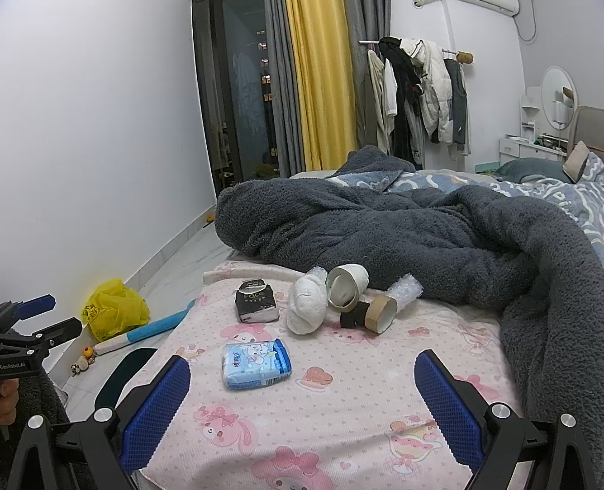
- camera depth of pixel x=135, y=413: 6.6 centimeters
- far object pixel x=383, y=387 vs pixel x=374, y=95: pixel x=374, y=95
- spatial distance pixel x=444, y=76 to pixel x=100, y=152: 227.6 centimeters
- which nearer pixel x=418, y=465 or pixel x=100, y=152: pixel x=418, y=465
